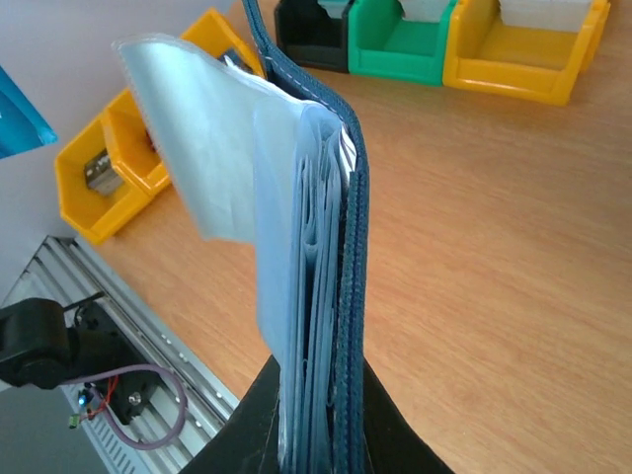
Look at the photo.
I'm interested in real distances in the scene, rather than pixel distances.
The distance from pixel (538, 363) to pixel (368, 67) is 0.353 m.
Measured from the camera, pixel (615, 413) is 0.279 m away.
The distance between the lens and pixel (480, 120) is 0.406 m.
